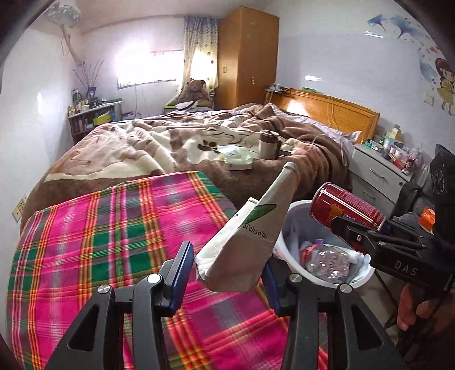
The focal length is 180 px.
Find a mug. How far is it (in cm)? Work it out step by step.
Location: (267, 143)
Opposite edges: (258, 144), (280, 146)
Span in pixels = sqrt((280 - 258)**2 + (146 - 144)**2) = 22 px
Physical span ~ 9.6 cm
Distance from the camera = focal length * physical span / span in pixels = 180 * 9.6 / 22 = 78.5 cm
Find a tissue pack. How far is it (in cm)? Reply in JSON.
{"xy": [237, 162], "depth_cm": 63.3}
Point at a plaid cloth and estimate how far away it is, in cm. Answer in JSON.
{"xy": [99, 242], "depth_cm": 25.6}
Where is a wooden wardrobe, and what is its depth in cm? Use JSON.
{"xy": [247, 57], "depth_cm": 153.3}
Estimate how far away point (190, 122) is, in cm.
125.8
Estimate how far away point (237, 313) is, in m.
0.190
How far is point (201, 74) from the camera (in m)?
2.052
